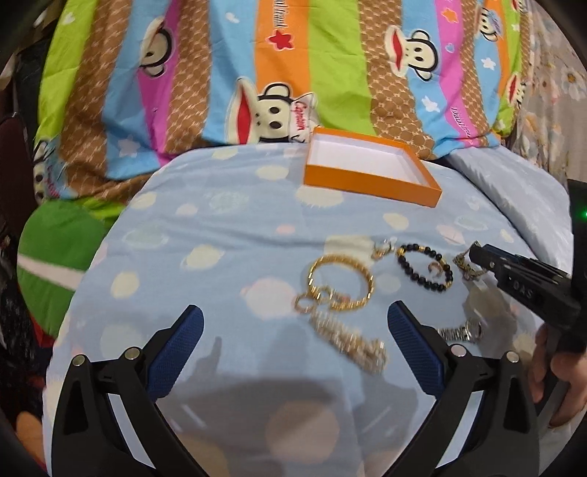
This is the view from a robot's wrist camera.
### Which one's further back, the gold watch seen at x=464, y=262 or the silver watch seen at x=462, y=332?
gold watch

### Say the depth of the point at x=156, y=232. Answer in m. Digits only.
0.228

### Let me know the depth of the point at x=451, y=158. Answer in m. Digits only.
0.436

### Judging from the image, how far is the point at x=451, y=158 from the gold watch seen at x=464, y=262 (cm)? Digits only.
37.5

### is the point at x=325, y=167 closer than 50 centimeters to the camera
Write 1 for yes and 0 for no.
1

